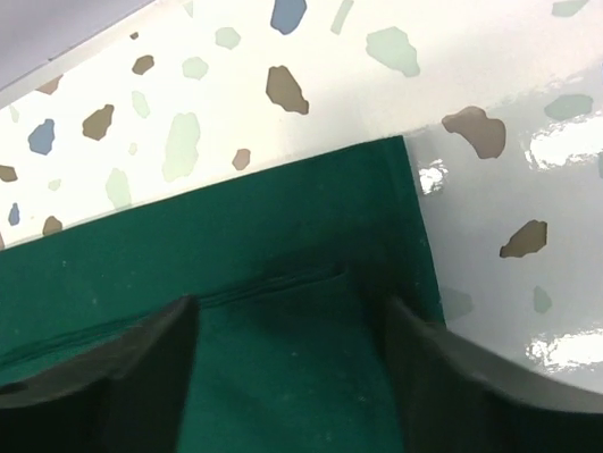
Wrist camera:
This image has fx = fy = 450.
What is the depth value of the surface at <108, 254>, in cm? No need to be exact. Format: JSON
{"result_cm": 19}
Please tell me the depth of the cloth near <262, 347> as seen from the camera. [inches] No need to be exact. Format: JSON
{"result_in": 7}
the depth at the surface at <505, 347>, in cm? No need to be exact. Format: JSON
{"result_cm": 14}
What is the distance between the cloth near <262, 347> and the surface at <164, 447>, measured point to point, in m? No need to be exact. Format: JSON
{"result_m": 0.06}
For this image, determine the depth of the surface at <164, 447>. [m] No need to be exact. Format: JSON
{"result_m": 0.11}
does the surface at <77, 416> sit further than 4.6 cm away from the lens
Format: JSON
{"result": true}
